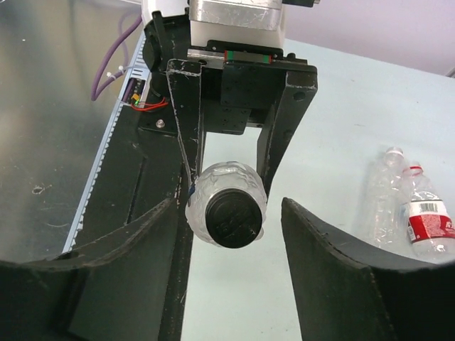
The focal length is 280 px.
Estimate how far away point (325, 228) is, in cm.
9.9
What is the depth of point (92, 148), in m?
0.43
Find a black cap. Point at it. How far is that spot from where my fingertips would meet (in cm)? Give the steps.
Where the fingertips would meet: at (228, 203), depth ~ 14.9 cm
Black cap: at (232, 212), depth ~ 14.3 cm
Ahead = object depth - fingertip depth = 14.3 - 14.9 = -0.6 cm
Right of the fingertips ~ 0.2 cm
Down from the fingertips ~ 0.4 cm
Distance = sqrt(ahead**2 + right**2 + down**2) = sqrt((-0.6)**2 + 0.2**2 + 0.4**2) = 0.7 cm
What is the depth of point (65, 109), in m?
0.45
